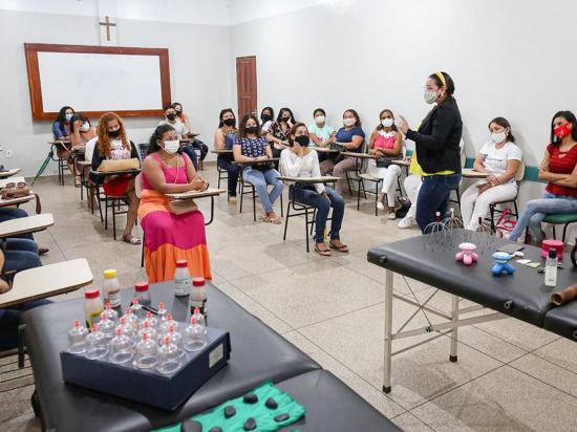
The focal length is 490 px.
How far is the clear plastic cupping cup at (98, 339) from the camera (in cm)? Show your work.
Opposite edges: (96, 324), (95, 359)
Actual span ≈ 10.3 cm
Span in pixels = √((96 − 95)² + (359 − 324)²) = 35 px
Distance from the camera = focal length × actual span / span in pixels = 490 × 10.3 / 35 = 144.2 cm
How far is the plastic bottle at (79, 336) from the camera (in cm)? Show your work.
Opposite edges: (79, 320), (74, 353)
Actual span ≈ 10.1 cm
Span in pixels = √((79 − 74)² + (353 − 320)²) = 33 px
Distance from the camera = focal length × actual span / span in pixels = 490 × 10.1 / 33 = 150.0 cm
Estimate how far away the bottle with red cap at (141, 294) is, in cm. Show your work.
Opposite edges: (141, 281), (143, 305)
Actual span ≈ 9.3 cm
Span in pixels = √((143 − 141)² + (305 − 281)²) = 24 px
Distance from the camera = focal length × actual span / span in pixels = 490 × 9.3 / 24 = 189.9 cm
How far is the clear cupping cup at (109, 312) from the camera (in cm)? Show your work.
Opposite edges: (102, 312), (118, 318)
Actual span ≈ 5.6 cm
Span in pixels = √((118 − 102)² + (318 − 312)²) = 17 px
Distance from the camera = focal length × actual span / span in pixels = 490 × 5.6 / 17 = 161.4 cm
